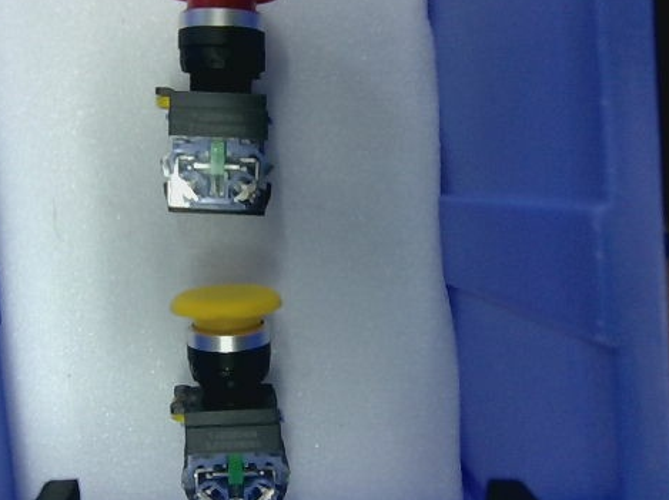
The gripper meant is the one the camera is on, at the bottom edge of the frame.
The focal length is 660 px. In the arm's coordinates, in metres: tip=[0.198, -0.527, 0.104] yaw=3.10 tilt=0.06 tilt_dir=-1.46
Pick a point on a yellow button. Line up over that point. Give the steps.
Yellow button: at (223, 309)
Spot straight below the gripper: (278, 416)
Error right in the picture ≈ -0.018 m
Error up in the picture ≈ 0.036 m
Picture right, in the arm's axes = (cos(yaw), sin(yaw)) = (cos(3.10), sin(3.10)) = (-0.999, 0.042)
Picture up, in the arm's axes = (-sin(yaw), cos(yaw)) = (-0.042, -0.999)
Move = error right × picture right + error up × picture up = -0.018 × (-0.999, 0.042) + 0.036 × (-0.042, -0.999) = (0.016, -0.037) m
Target = tip + move = (0.198, -0.527) + (0.016, -0.037) = (0.214, -0.564) m
Distance to move = √(0.016² + (-0.037)²) = 0.040 m
Lined up already (within 0.02 m)? 0.040 ≥ 0.02, so no
